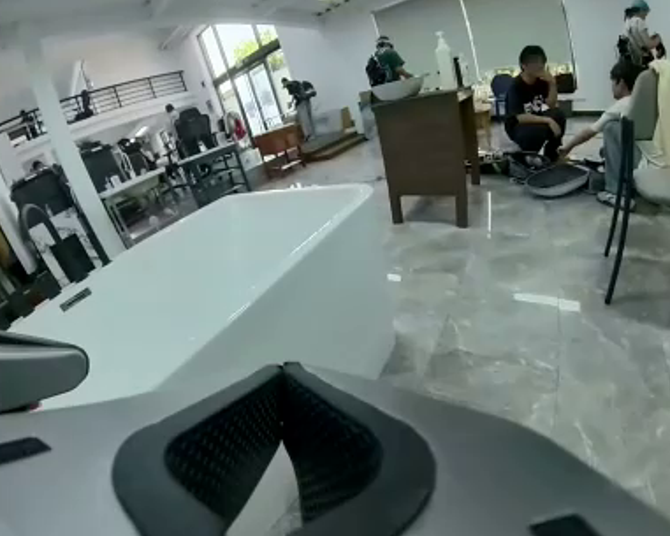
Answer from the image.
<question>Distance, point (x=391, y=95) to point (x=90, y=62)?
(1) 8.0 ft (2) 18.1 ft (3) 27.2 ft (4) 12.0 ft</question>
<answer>3</answer>
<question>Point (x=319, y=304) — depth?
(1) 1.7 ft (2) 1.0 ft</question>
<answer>1</answer>
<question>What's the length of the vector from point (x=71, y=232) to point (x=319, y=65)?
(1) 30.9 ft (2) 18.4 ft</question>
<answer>2</answer>
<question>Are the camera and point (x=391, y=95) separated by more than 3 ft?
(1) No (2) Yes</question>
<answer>2</answer>
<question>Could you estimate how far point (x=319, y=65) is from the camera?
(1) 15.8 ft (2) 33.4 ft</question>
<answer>1</answer>
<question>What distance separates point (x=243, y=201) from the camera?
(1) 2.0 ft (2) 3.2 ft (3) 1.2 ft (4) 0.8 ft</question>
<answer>2</answer>
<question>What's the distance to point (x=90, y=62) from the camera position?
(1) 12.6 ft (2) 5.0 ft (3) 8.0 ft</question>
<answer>1</answer>
